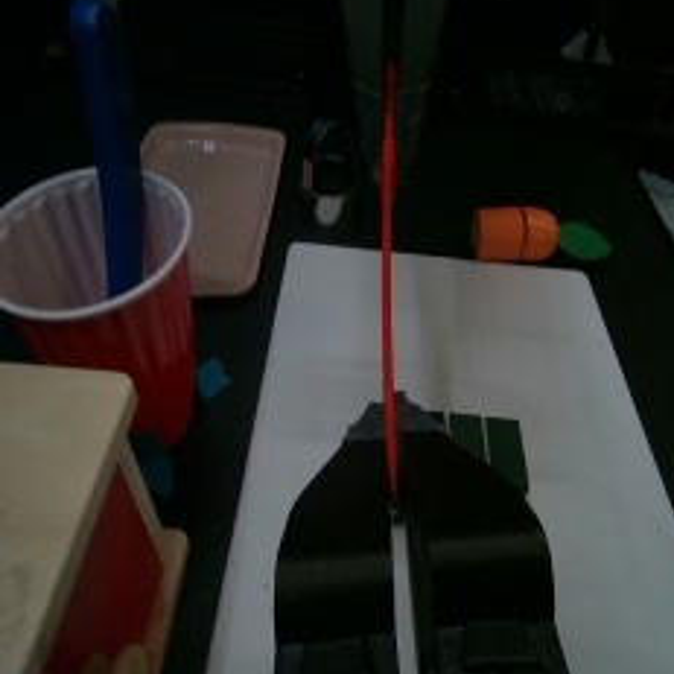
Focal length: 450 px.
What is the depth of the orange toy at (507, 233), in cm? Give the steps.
Physical size ≈ 8.0 cm
Edges: (474, 233), (558, 233)
Size in pixels = 558 − 474 = 84 px
Depth = focal length × physical size / size in pixels = 450 × 8.0 / 84 = 42.9 cm
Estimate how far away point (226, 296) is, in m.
0.36
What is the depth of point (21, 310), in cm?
19.6
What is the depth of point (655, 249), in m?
0.46
